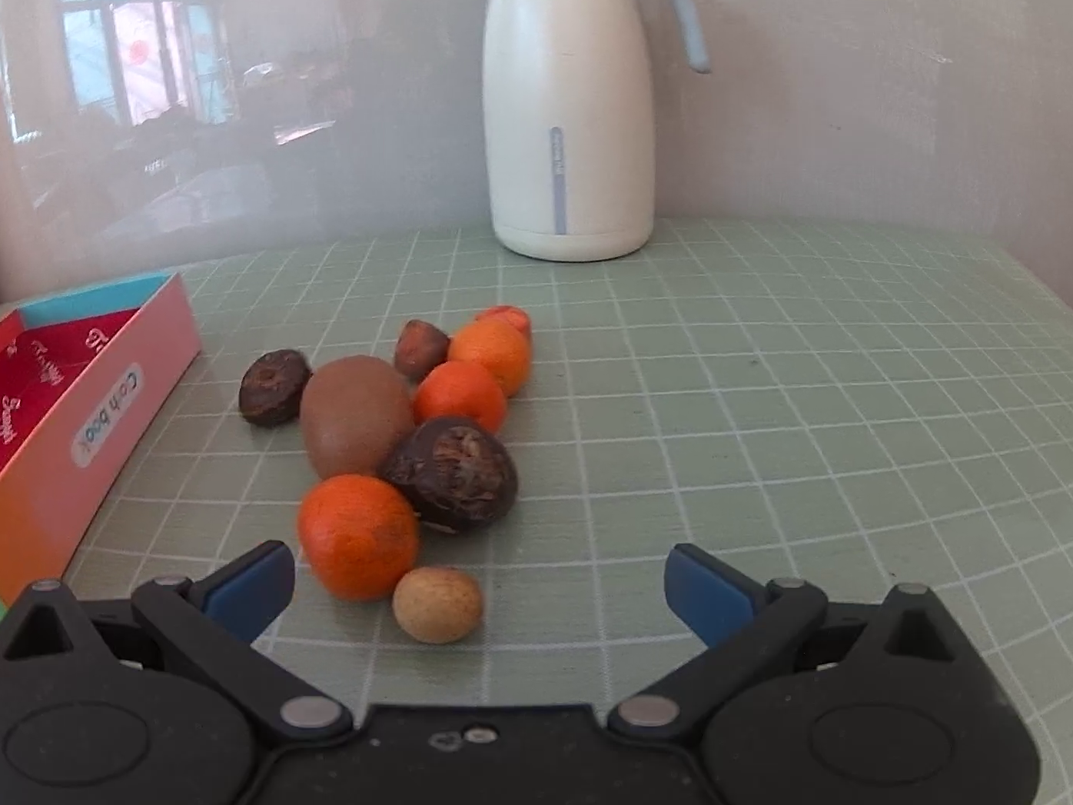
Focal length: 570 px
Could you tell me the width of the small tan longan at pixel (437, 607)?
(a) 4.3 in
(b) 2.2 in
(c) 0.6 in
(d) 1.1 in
(d) 1.1 in

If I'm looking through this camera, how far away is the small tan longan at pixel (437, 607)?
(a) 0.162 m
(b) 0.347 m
(a) 0.162 m

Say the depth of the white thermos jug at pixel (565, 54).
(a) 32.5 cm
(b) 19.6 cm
(a) 32.5 cm

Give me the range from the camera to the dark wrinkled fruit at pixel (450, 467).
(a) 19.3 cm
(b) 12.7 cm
(a) 19.3 cm

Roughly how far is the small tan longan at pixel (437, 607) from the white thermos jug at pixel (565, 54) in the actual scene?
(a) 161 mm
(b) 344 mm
(b) 344 mm

